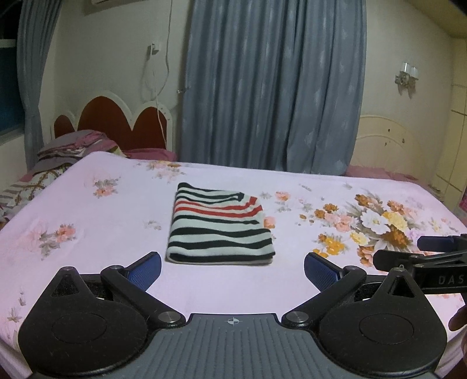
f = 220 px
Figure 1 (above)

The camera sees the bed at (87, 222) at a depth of 0.5 m.
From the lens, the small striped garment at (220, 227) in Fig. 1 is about 0.5 m away.
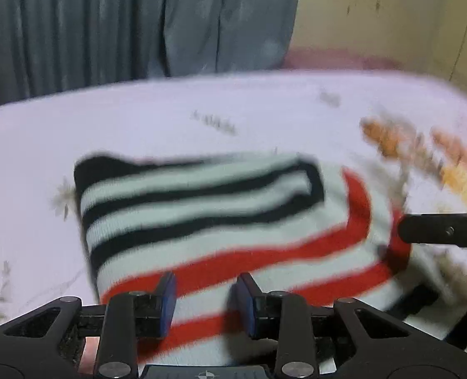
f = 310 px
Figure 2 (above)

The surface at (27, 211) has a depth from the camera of 0.2 m.
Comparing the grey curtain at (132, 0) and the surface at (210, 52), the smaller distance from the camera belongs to the grey curtain at (132, 0).
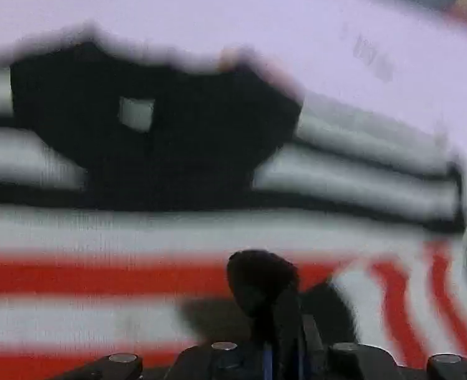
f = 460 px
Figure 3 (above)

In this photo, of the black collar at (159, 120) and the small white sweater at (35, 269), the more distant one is the black collar.
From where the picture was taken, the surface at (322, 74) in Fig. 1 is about 1.6 m away.
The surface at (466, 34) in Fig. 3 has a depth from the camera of 0.5 m.
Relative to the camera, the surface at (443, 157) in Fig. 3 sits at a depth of 0.3 m.
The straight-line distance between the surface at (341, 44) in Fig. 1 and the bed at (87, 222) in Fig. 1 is 2.1 m.
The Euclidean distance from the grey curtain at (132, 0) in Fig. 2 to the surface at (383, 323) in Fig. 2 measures 1.5 m.
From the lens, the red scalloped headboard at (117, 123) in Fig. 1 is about 1.8 m away.
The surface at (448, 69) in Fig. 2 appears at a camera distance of 2.0 m.
